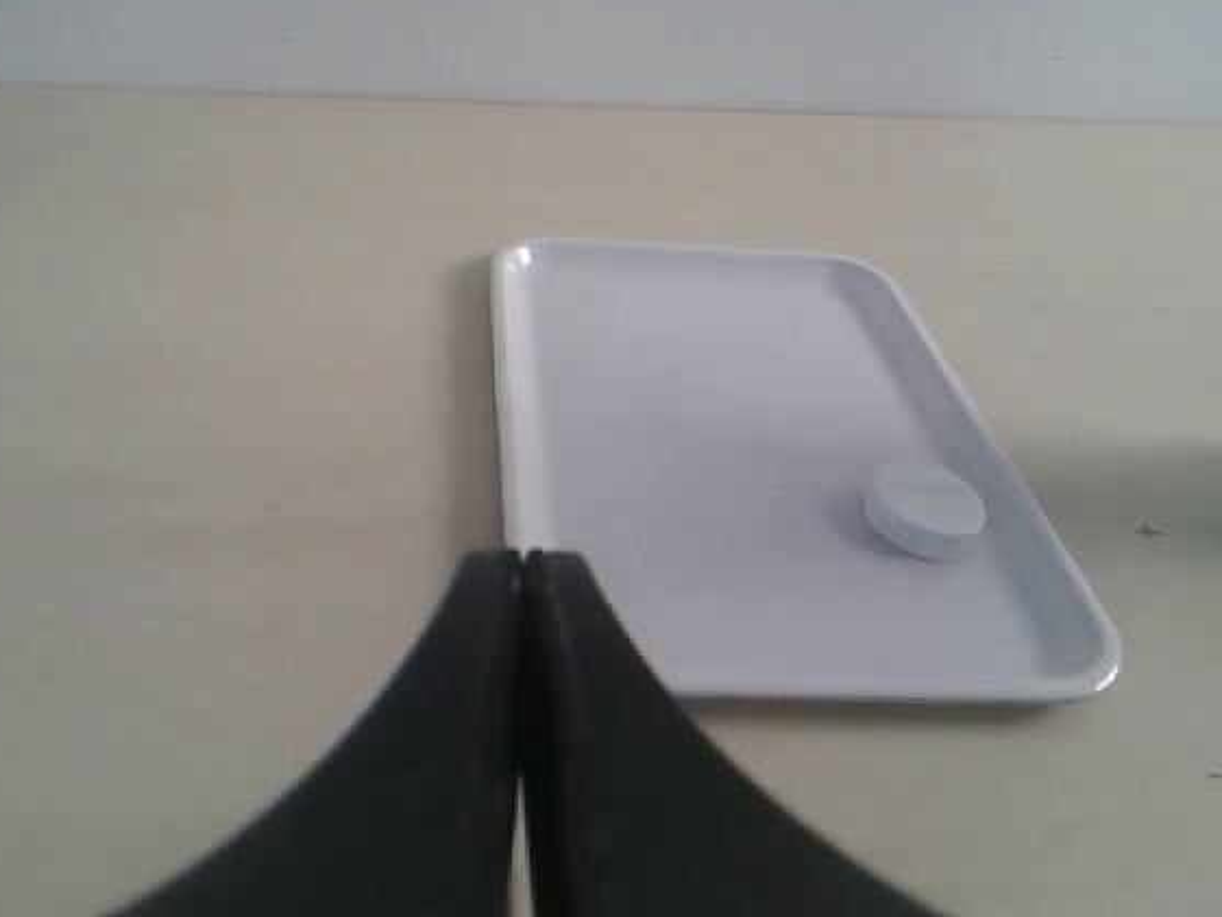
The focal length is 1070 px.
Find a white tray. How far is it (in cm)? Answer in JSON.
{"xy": [702, 404], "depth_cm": 42.7}
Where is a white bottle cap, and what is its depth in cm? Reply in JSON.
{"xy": [924, 508], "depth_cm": 37.1}
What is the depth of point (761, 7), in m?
0.640
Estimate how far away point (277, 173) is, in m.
0.558
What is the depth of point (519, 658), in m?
0.097
